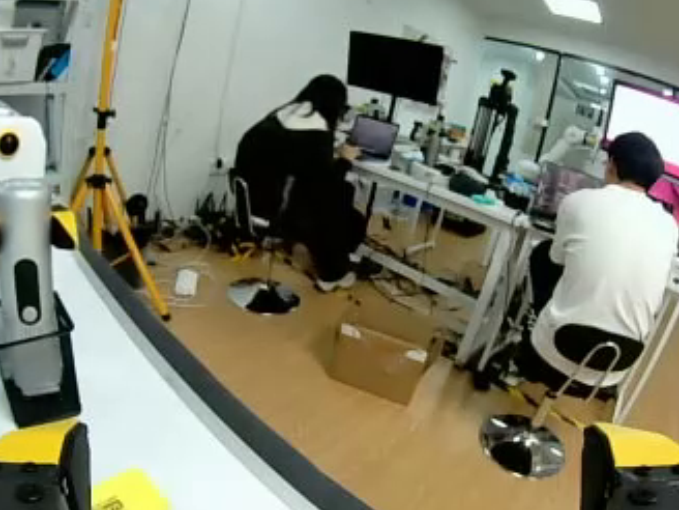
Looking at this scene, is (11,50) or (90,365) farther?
(11,50)

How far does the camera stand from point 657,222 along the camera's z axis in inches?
41.27

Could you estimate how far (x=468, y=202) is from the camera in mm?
1816

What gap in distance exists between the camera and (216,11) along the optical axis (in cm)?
248.2

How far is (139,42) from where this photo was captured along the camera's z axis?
218.1 cm

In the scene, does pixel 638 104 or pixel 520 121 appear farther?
pixel 520 121

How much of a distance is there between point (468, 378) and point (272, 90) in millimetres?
2432

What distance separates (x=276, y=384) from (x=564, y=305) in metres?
1.073

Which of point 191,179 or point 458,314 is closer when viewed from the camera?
point 458,314

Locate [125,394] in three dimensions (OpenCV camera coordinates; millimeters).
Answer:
(-212, 140, 382)

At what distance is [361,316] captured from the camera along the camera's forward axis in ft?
5.970

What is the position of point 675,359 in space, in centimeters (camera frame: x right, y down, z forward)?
(240.2, 76.8, 237.7)

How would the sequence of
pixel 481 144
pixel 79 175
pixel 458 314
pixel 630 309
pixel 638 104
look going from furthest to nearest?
pixel 481 144
pixel 458 314
pixel 79 175
pixel 638 104
pixel 630 309

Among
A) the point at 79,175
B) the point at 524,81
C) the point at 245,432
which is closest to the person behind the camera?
the point at 245,432

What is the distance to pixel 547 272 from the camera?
54.36 inches

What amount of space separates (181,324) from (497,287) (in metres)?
1.416

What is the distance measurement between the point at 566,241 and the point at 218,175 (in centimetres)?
243.7

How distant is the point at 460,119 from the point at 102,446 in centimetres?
576.1

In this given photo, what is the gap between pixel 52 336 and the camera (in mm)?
296

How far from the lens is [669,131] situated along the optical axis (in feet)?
4.873

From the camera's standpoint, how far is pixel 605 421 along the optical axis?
166.4 centimetres

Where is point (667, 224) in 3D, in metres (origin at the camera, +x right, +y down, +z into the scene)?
(0.995, -0.082, 1.050)

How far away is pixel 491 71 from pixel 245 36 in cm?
376.1
